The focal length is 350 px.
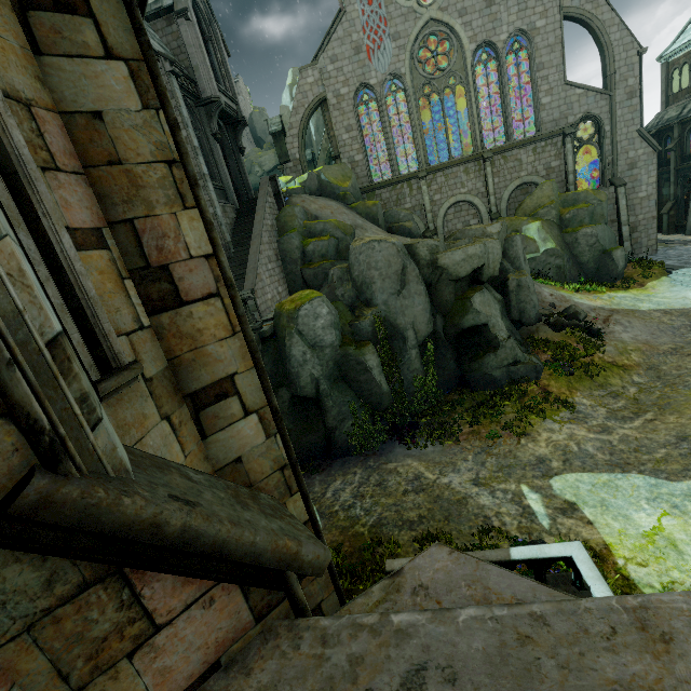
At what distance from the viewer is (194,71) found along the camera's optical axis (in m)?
19.0

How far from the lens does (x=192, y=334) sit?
3.67 meters

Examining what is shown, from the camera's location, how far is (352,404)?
14.3 meters

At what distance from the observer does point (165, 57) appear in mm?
16000

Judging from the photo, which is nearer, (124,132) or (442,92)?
(124,132)

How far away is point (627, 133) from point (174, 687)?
36.0 m

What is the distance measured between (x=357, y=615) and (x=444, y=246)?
55.1ft

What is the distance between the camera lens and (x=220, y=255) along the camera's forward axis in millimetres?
3729

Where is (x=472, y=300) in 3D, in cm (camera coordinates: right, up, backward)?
(572, 202, -1559)

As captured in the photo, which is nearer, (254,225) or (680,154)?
(254,225)

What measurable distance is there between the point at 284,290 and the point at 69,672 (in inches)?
741

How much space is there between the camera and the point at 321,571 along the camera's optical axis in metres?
2.39

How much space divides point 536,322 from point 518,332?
0.96 m

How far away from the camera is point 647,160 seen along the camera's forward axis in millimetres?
25516

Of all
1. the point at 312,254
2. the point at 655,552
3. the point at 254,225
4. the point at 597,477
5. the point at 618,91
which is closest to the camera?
the point at 655,552

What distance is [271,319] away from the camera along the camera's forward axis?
1534 centimetres

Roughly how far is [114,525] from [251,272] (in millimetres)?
15404

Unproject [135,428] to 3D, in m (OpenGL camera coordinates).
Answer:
(-1.81, -0.71, -2.98)

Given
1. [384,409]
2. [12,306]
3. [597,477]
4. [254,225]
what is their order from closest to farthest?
1. [12,306]
2. [597,477]
3. [384,409]
4. [254,225]

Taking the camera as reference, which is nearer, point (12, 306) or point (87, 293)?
point (12, 306)

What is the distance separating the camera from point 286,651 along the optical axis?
211 cm

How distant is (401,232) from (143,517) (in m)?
25.4

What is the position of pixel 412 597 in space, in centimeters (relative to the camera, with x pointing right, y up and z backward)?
(44, -163, -224)
